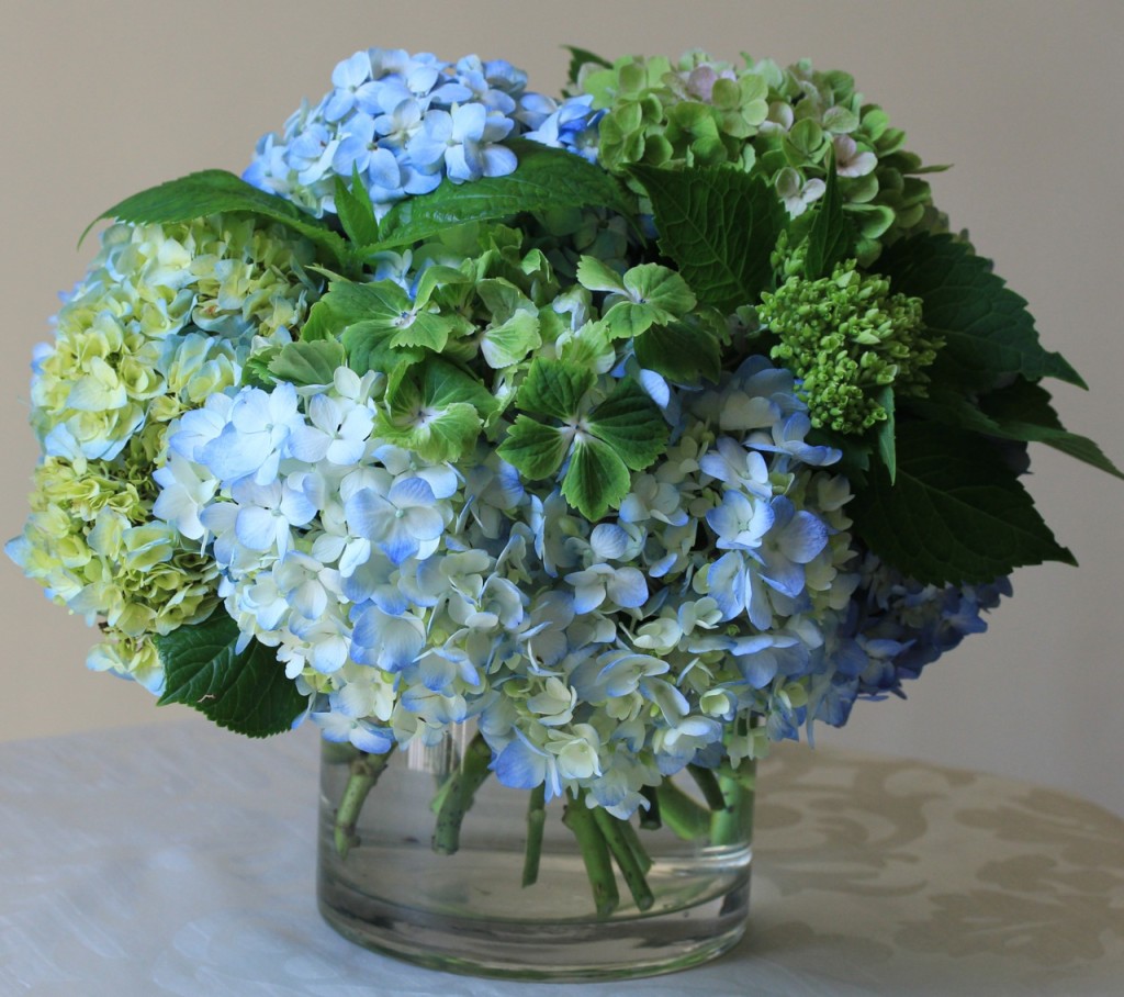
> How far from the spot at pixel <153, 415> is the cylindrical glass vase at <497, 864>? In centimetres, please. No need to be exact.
Roughly 21 centimetres.
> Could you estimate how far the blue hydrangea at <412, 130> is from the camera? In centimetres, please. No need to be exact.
Roughly 81 centimetres.
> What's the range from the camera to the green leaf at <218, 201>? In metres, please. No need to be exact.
Roughly 0.79 metres.
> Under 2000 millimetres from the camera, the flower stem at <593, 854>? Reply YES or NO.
YES.
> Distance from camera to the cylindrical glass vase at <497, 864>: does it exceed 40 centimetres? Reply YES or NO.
YES.
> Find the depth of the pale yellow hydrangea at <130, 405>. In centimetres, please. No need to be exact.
Roughly 79 centimetres.
